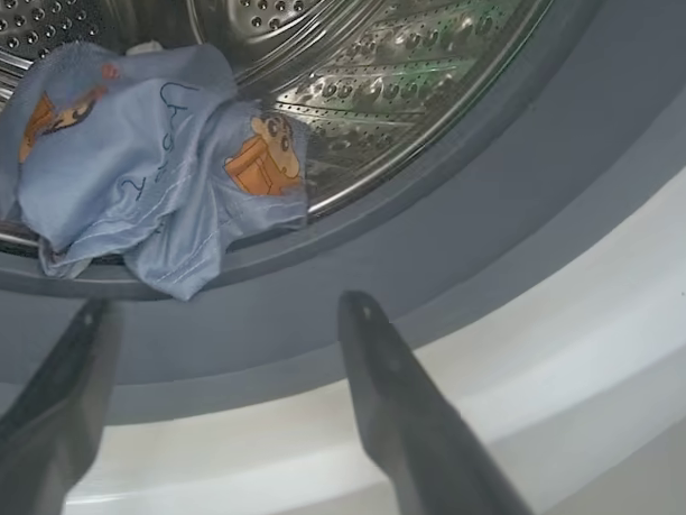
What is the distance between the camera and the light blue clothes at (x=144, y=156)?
About 0.216 meters
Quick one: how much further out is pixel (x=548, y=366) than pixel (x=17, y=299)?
About 0.059 meters
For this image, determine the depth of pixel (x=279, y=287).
About 0.223 meters
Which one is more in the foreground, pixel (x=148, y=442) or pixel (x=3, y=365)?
Pixel (x=3, y=365)
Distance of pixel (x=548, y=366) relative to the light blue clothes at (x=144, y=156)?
About 0.192 meters
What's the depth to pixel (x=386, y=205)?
About 0.237 meters
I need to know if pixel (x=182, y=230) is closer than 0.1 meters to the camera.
No
